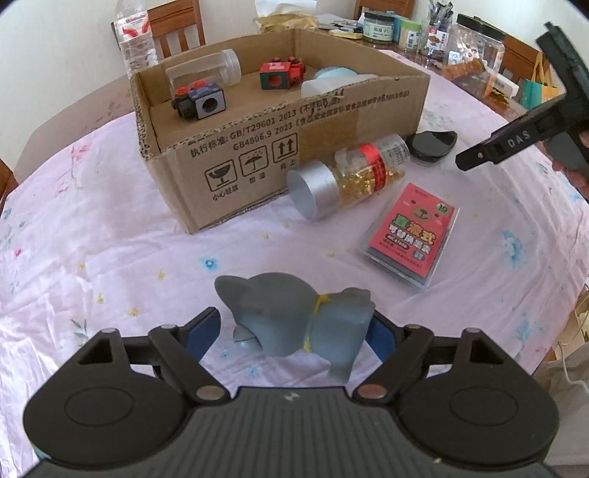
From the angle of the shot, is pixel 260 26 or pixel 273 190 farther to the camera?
pixel 260 26

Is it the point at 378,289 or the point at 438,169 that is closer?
the point at 378,289

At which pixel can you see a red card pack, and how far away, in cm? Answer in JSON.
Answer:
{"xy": [412, 235], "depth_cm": 17.7}

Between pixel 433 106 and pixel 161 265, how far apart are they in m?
0.37

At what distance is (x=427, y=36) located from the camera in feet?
1.35

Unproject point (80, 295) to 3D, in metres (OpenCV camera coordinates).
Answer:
(-0.163, 0.038, 0.163)

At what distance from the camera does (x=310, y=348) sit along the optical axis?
0.13 metres

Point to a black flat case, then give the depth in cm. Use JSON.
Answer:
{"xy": [430, 145], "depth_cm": 23.3}

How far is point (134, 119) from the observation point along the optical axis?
299 millimetres

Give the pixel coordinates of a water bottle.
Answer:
(134, 40)

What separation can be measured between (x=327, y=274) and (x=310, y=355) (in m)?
0.05

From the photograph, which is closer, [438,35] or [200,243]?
[200,243]

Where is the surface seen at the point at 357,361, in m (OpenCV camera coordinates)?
(0.037, 0.065, 0.143)

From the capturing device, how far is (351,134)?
200 millimetres

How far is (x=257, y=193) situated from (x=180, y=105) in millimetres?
151

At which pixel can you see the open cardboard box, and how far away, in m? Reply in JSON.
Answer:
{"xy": [279, 146], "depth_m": 0.173}

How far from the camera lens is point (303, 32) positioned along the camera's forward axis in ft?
1.00

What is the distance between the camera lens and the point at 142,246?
18.7 cm

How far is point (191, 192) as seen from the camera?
0.16 m

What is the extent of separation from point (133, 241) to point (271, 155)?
0.409 feet

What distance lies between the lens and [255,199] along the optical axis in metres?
0.20
